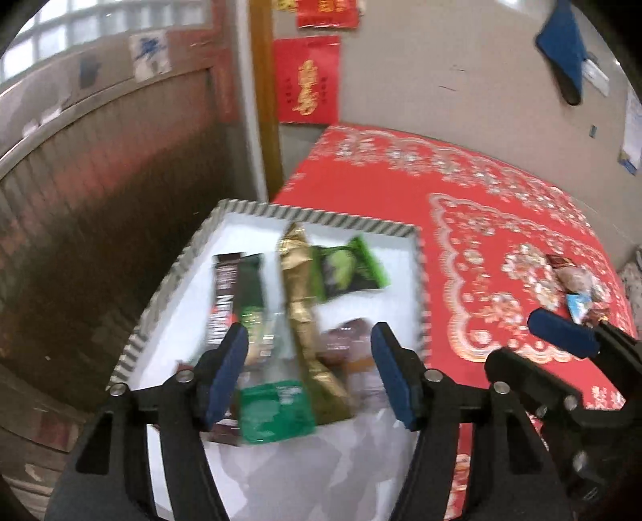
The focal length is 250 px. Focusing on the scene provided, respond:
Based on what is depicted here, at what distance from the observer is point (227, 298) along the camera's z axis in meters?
0.18

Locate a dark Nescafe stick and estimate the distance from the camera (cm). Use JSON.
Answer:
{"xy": [223, 297], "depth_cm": 18.0}

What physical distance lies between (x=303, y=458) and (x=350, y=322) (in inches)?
4.36

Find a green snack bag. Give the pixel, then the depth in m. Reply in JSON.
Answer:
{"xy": [349, 273], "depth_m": 0.217}

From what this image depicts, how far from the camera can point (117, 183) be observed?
27.0cm

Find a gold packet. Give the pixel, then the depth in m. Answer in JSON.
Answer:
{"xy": [299, 297], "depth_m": 0.193}

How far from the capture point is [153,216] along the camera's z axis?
0.37 m

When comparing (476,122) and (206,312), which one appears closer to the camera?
(206,312)

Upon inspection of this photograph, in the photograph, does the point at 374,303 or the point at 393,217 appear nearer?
the point at 374,303

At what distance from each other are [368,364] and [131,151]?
0.41 m

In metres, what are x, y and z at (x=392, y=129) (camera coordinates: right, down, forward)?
(0.229, -0.367, 0.580)

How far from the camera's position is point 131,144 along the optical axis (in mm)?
273

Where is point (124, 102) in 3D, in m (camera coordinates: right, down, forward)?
(-0.267, -0.233, 0.225)

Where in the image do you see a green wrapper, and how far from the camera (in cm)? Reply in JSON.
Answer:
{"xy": [277, 417], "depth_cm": 14.3}

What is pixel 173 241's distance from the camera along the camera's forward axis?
433 millimetres

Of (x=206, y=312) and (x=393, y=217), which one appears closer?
(x=206, y=312)

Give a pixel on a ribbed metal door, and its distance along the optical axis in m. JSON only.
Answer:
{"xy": [100, 221], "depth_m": 0.256}

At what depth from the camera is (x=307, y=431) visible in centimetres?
13.7

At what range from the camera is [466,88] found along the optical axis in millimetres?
422

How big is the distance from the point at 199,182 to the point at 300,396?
471 millimetres

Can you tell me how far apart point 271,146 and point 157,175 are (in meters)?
0.40

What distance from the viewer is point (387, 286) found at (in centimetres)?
23.7
